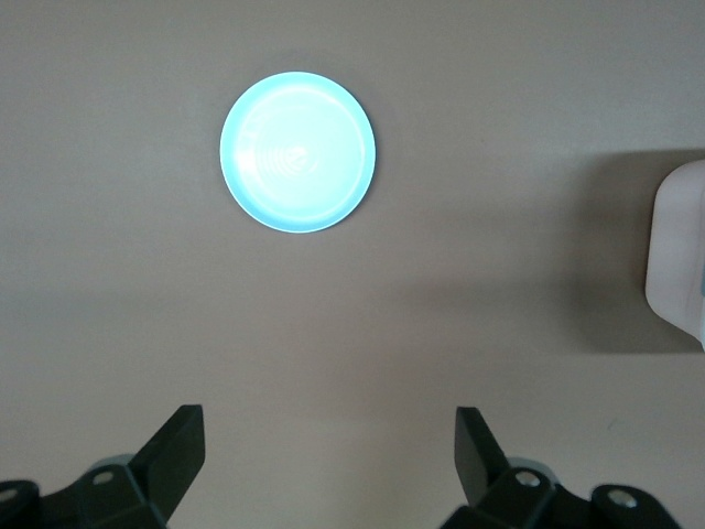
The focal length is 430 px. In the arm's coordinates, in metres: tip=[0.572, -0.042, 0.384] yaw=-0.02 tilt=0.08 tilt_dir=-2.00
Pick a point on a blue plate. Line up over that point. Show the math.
Blue plate: at (297, 140)
Spot straight below the gripper: (357, 268)
Offset right in the picture ≈ -0.068 m
Offset up in the picture ≈ 0.160 m
Picture right, in the arm's axes = (cos(yaw), sin(yaw)) = (cos(-0.02), sin(-0.02)) = (1.000, -0.020)
Picture up, in the arm's axes = (-sin(yaw), cos(yaw)) = (0.020, 1.000)
Move = offset right × picture right + offset up × picture up = -0.068 × (1.000, -0.020) + 0.160 × (0.020, 1.000) = (-0.065, 0.161) m
Goal = tip + move = (0.572, -0.042) + (-0.065, 0.161) = (0.507, 0.119) m
Length of the move = √((-0.065)² + 0.161²) = 0.174 m
Lined up to begin with (within 0.02 m)? 0.174 ≥ 0.02, so no
